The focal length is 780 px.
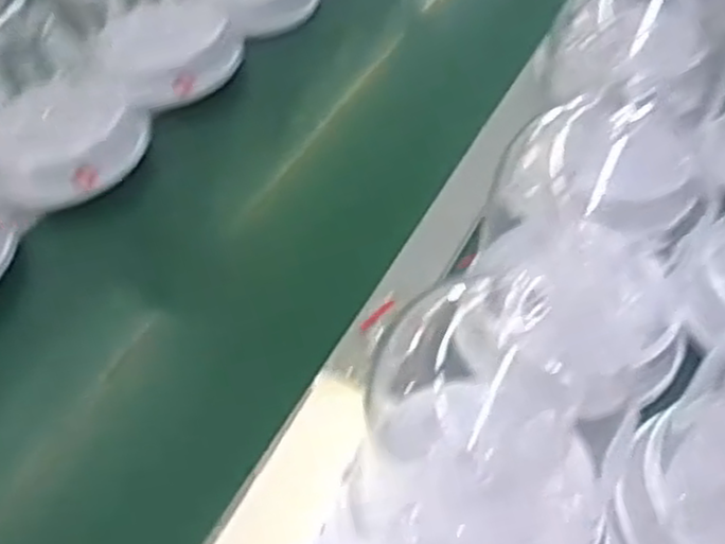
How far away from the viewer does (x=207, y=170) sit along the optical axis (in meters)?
0.82

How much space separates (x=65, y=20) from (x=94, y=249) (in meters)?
0.20

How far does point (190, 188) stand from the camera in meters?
0.80

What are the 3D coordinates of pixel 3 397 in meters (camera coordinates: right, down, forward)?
(-0.318, 0.111, 0.662)

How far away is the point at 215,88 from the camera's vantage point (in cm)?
78.5

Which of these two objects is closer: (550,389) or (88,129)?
(550,389)

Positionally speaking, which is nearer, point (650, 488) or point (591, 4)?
point (650, 488)

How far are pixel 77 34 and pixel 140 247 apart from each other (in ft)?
0.68

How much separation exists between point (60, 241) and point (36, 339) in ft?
0.30

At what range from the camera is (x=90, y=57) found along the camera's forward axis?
0.67m

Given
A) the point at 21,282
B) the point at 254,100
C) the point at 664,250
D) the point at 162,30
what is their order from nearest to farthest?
the point at 664,250 → the point at 21,282 → the point at 162,30 → the point at 254,100

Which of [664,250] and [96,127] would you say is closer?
[664,250]

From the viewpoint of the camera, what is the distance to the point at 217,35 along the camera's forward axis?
777 mm

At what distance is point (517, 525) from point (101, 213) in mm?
473

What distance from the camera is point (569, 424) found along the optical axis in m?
0.44

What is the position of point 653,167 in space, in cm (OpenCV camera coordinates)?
(20.8, -7.5, 58.0)

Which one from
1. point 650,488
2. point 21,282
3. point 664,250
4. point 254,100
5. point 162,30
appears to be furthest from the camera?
point 254,100

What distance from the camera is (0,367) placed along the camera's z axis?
652 mm

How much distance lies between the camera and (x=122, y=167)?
67.9cm

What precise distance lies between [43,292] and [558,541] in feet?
1.57

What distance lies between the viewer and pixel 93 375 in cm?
74.3

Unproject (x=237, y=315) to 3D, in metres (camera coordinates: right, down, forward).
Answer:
(-0.152, 0.053, 0.936)

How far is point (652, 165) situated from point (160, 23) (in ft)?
1.48
